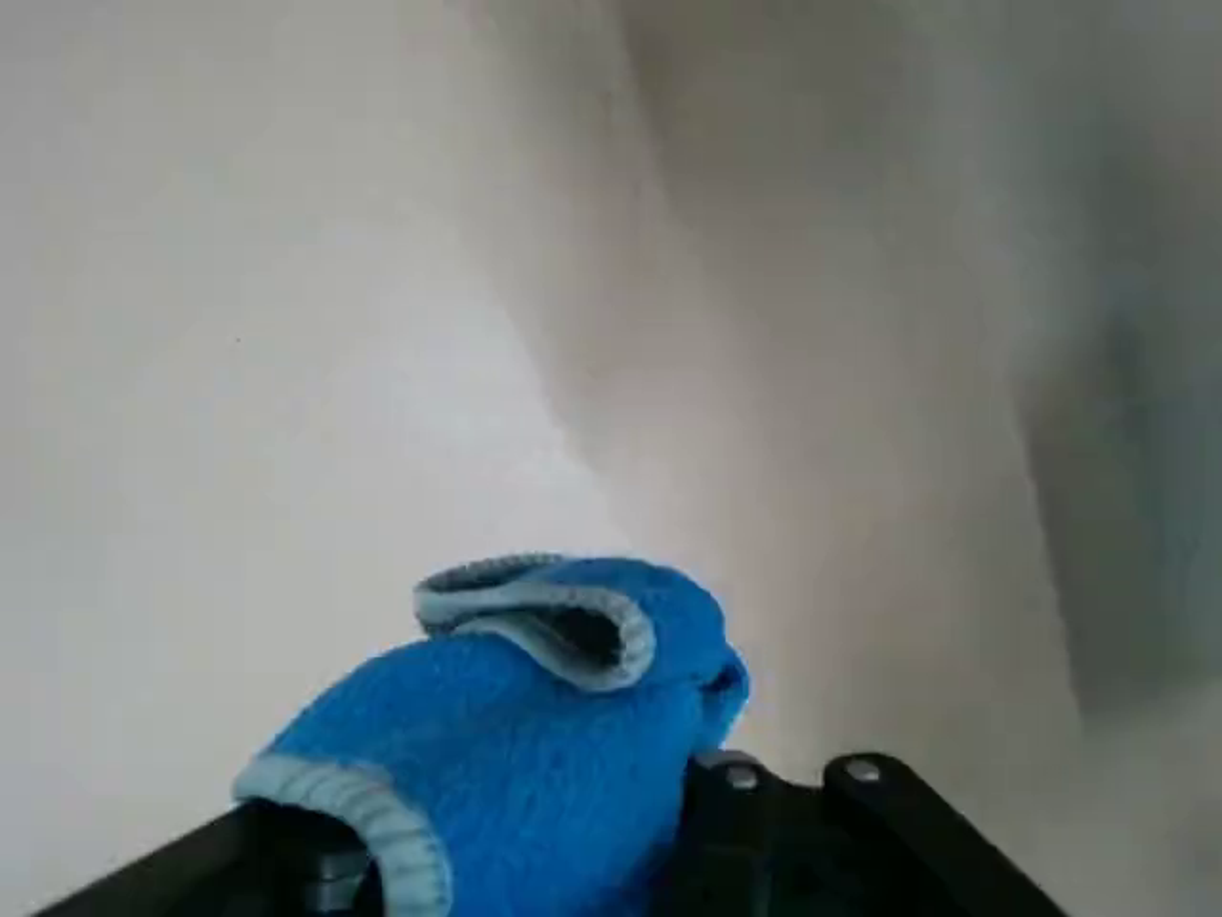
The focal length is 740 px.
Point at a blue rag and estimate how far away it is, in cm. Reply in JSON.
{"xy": [503, 755], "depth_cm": 9.6}
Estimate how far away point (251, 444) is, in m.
0.367
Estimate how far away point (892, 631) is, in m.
0.430
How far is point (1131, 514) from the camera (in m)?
0.409
